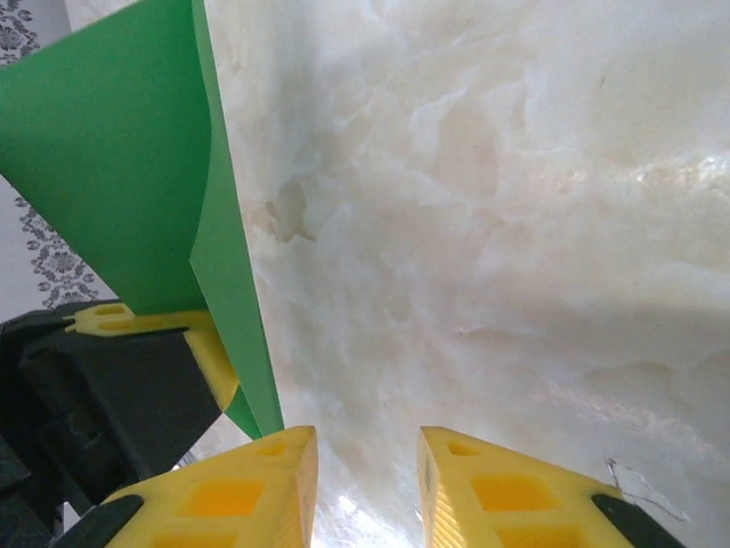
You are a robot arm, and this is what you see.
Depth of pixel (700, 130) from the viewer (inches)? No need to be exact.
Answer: Approximately 3 inches.
